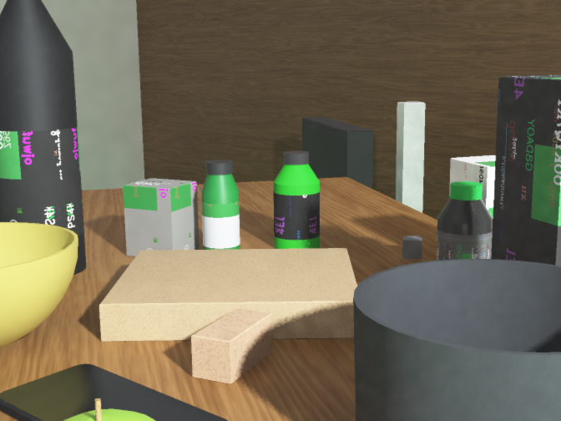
sensor-to-box at [231, 345] distance - 55.5cm
the cube at [411, 247] depth (from camera) - 88.2cm
range to the bottle at [296, 204] - 90.9cm
camera range to pixel [363, 413] - 43.3cm
pixel [371, 248] depth from viewpoint - 93.5cm
pixel [53, 264] or pixel [144, 257] farther away - Pixel [144, 257]
measured distance pixel [144, 257] to the box at [231, 345] - 25.3cm
camera depth of pixel [2, 132] - 79.6cm
